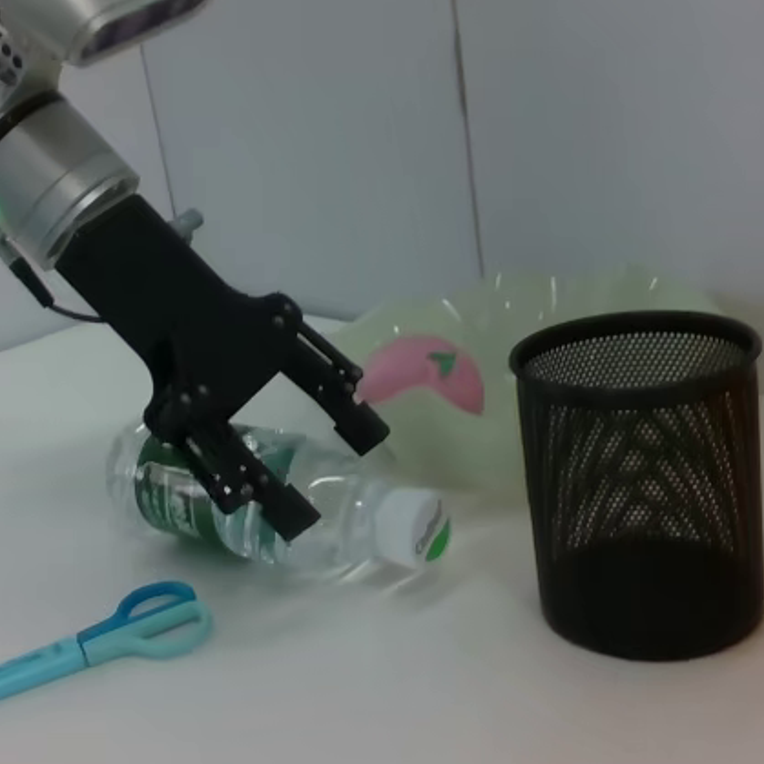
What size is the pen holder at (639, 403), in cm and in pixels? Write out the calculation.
Real size ≈ 12.7 cm
Edge pixels: (634, 314), (640, 659)
Size in the image = sqrt((640 - 634)^2 + (659 - 314)^2) = 345 px
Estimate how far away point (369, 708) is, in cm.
39.4
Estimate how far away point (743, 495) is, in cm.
37.5
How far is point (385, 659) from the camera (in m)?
0.421
